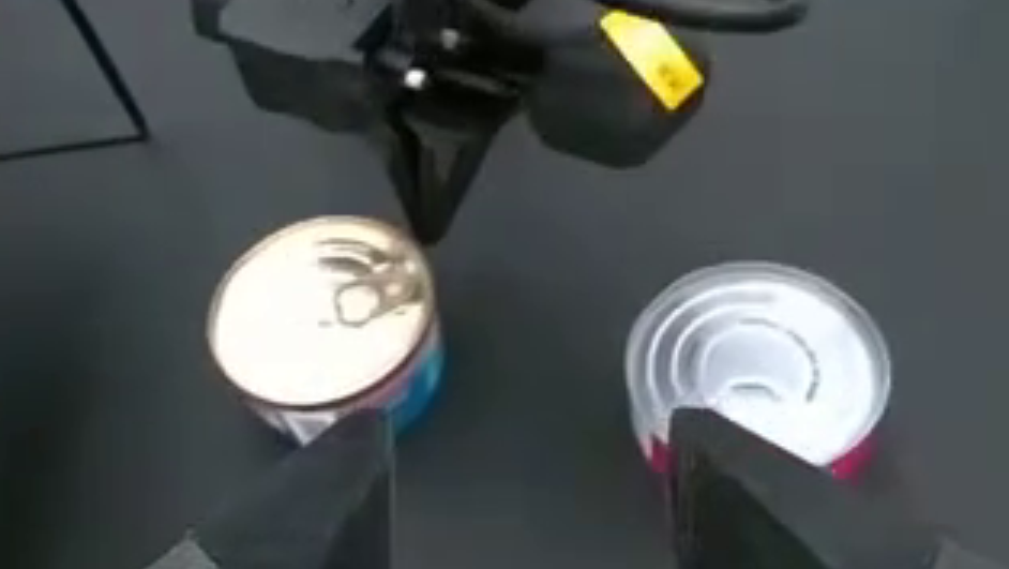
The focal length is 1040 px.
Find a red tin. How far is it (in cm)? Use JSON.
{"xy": [759, 371], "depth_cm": 36.3}
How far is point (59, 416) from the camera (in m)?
0.452
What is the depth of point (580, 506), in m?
0.380
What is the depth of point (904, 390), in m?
0.384
